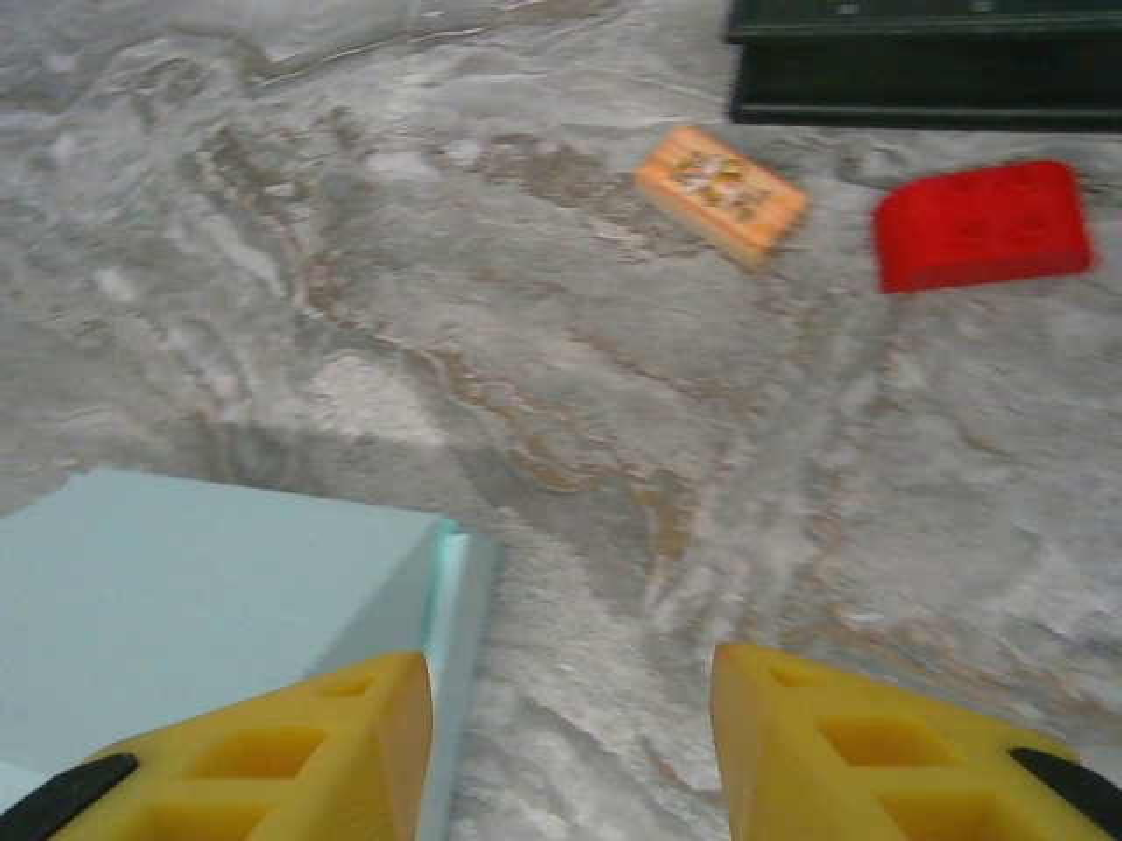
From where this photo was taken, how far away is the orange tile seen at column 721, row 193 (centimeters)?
About 24.5 cm.
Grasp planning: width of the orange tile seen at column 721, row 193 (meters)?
About 0.031 m.
